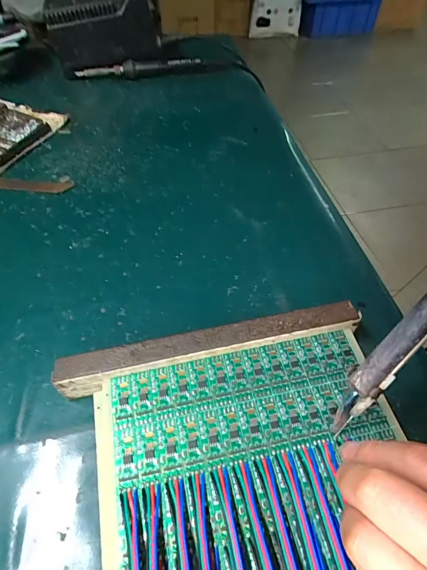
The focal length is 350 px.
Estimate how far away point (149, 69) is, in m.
0.515
